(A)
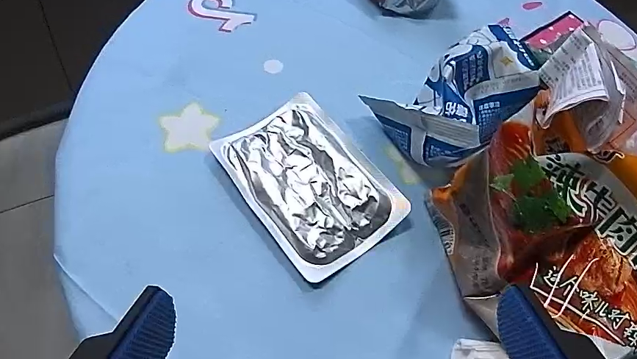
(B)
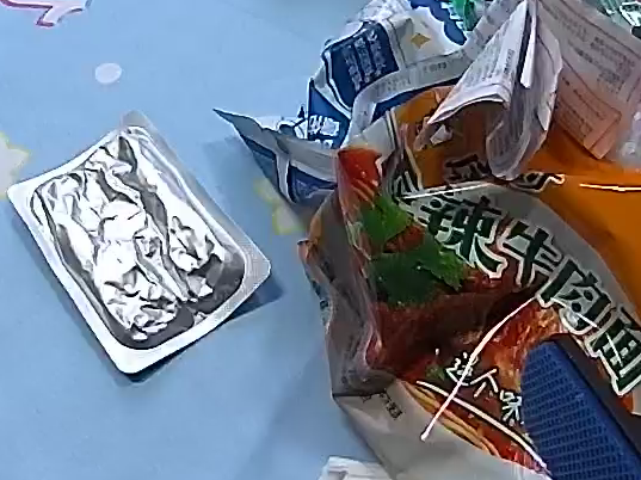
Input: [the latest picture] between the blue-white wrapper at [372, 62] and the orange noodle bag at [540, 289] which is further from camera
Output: the blue-white wrapper
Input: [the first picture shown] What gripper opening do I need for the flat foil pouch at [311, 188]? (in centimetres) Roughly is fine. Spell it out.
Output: seven centimetres
